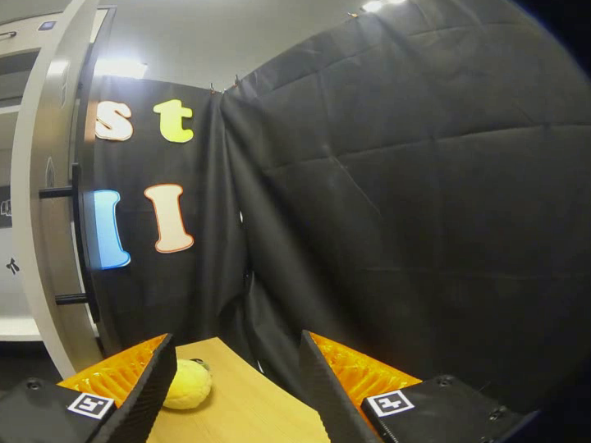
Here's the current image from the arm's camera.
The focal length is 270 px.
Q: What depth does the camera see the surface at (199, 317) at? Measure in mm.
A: around 1018 mm
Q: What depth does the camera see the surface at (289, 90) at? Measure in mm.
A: around 964 mm
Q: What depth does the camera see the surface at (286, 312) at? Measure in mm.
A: around 1022 mm
